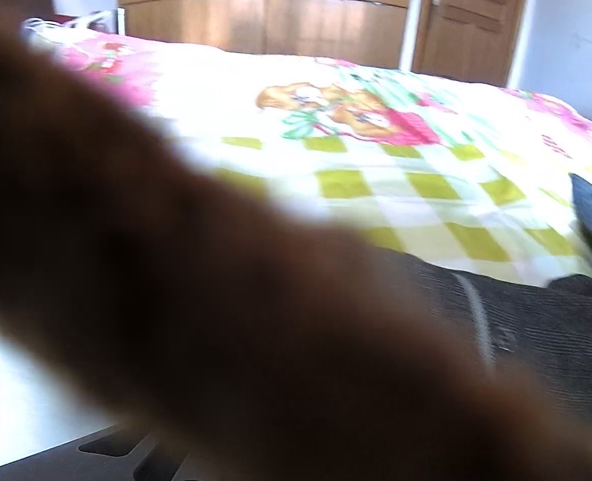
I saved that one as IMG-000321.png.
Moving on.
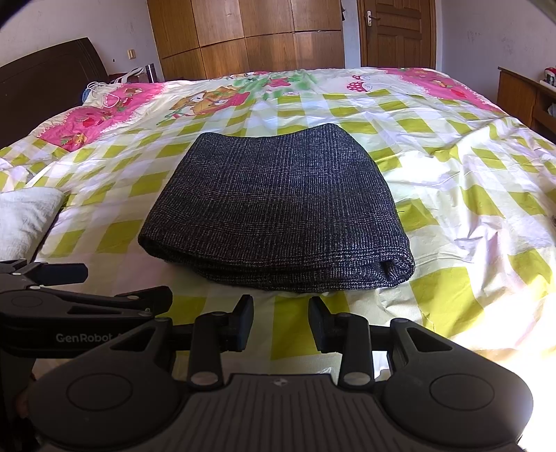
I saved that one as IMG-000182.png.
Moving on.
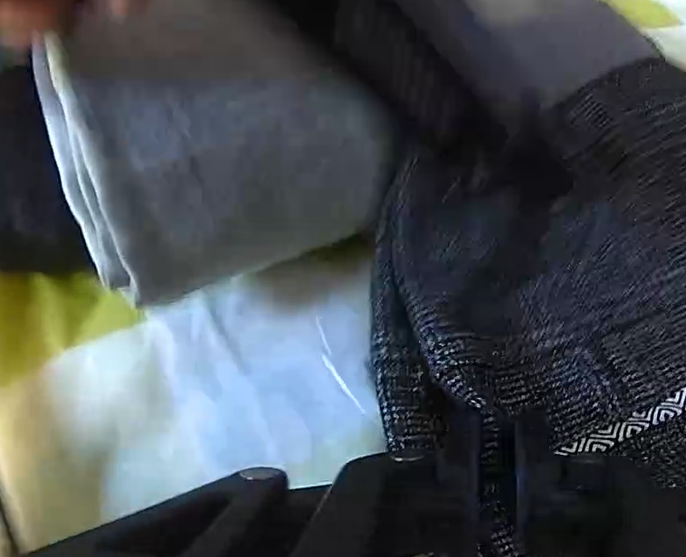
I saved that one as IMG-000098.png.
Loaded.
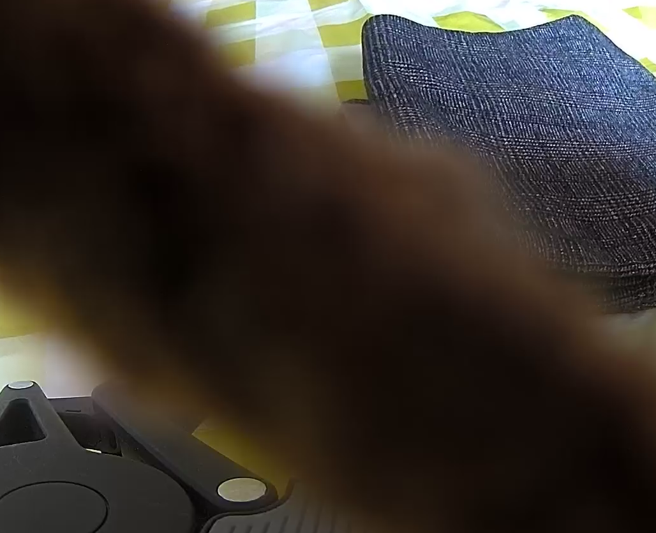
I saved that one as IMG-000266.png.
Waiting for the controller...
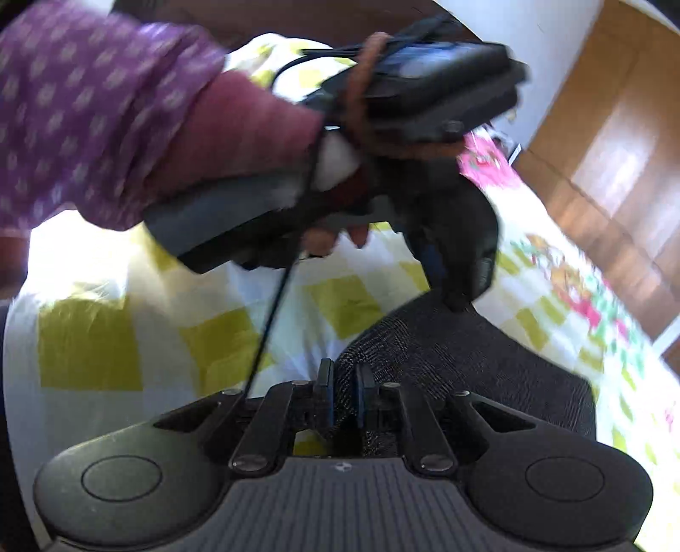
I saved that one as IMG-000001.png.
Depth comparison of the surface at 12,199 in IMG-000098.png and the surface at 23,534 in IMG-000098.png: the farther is the surface at 12,199 in IMG-000098.png.
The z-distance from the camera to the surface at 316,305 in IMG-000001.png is 238 mm.
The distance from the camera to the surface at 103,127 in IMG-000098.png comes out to 159 mm.
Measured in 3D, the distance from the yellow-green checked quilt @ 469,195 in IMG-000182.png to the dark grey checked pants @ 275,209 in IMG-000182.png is 230 mm.
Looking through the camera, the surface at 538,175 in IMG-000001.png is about 1917 mm away.
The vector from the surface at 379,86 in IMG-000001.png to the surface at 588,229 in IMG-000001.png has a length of 2342 mm.
